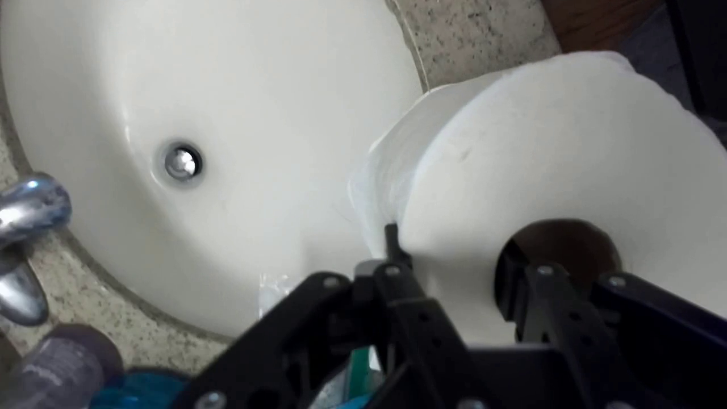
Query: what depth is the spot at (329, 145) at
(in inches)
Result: 17.3 inches
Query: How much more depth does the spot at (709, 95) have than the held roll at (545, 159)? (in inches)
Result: 8.6 inches
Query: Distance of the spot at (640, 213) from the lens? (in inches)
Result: 5.7 inches
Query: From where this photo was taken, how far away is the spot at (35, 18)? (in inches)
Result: 14.2 inches
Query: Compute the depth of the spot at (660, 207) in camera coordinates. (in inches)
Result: 5.7 inches
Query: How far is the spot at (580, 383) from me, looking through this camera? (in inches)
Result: 3.0 inches
